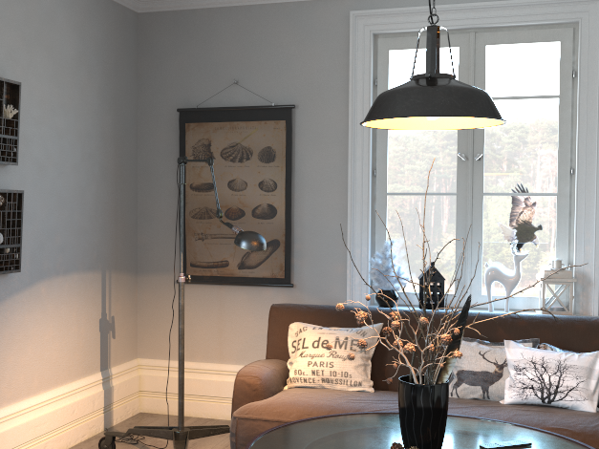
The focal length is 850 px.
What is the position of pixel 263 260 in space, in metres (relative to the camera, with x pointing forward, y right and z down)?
(5.34, -0.23, 0.23)

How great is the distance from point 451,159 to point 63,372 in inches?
102

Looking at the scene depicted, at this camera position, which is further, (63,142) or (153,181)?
(153,181)

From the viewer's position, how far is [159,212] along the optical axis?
5567 mm

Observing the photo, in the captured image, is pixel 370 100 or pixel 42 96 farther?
pixel 370 100

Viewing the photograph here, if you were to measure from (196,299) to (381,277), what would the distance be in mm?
1253

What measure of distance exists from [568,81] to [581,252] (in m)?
0.97

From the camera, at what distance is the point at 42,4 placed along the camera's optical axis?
449 centimetres

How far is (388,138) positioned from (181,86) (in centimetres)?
140

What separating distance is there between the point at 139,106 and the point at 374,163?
5.29 feet

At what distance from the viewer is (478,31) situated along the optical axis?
507 cm

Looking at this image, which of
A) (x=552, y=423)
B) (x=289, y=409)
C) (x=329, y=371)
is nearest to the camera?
(x=552, y=423)

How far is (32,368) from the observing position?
4427mm

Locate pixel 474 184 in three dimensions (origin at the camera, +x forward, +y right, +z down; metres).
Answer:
(5.07, 1.03, -0.23)

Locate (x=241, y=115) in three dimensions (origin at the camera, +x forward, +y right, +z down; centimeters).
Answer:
(536, -37, -69)

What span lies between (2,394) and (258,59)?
8.38 ft

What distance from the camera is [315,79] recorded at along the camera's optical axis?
208 inches

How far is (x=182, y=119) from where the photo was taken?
5.46 meters

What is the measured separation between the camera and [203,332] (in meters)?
5.50

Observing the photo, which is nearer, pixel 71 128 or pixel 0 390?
pixel 0 390

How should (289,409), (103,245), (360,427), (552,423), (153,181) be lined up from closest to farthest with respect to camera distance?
(360,427) < (552,423) < (289,409) < (103,245) < (153,181)

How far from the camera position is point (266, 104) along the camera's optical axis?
211 inches

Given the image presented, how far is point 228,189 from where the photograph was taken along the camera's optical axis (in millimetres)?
5391
